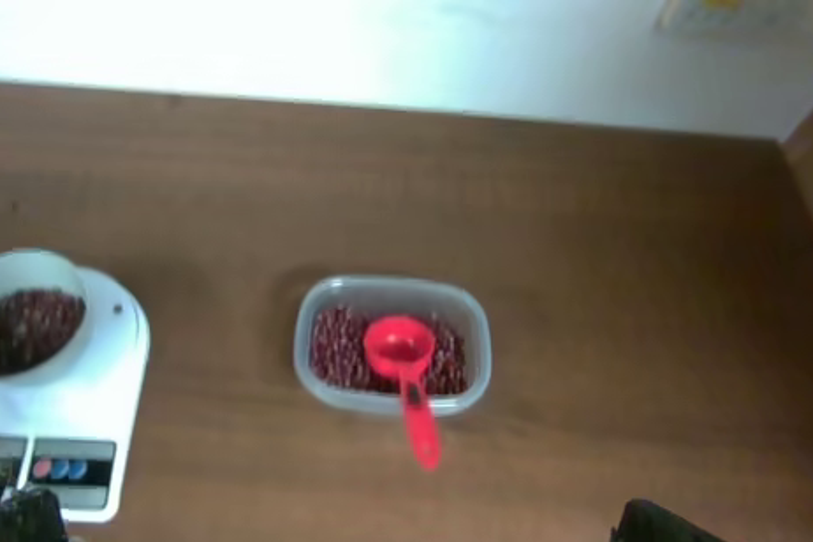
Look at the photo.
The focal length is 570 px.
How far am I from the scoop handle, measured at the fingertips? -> About 32.8 centimeters.
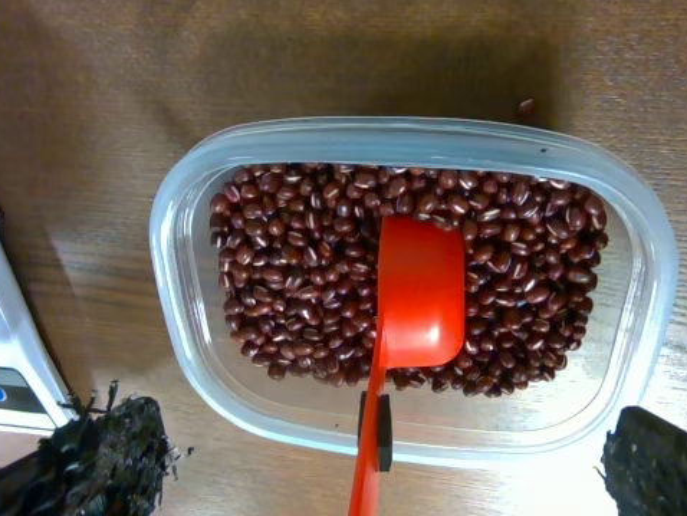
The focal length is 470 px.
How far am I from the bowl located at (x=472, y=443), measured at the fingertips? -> About 8.7 centimeters.
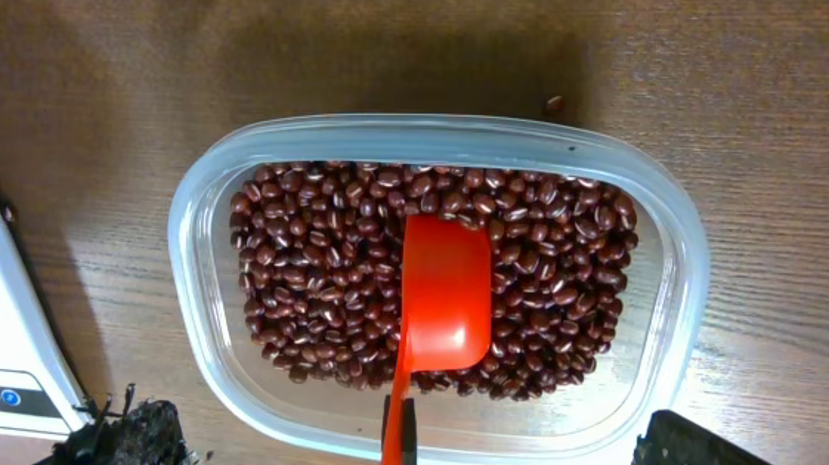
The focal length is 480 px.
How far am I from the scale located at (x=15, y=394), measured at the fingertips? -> About 30.0 centimeters.
